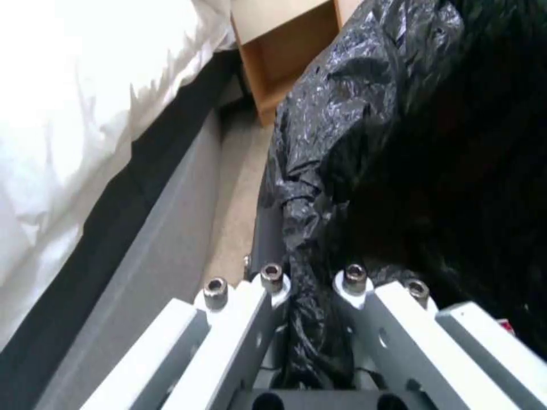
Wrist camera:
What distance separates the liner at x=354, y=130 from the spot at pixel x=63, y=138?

Approx. 40.9 centimetres

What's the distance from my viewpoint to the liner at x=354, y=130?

Approx. 11.6 centimetres

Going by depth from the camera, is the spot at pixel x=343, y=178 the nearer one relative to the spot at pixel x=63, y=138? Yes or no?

Yes

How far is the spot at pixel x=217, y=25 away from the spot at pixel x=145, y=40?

Approx. 40.3 centimetres

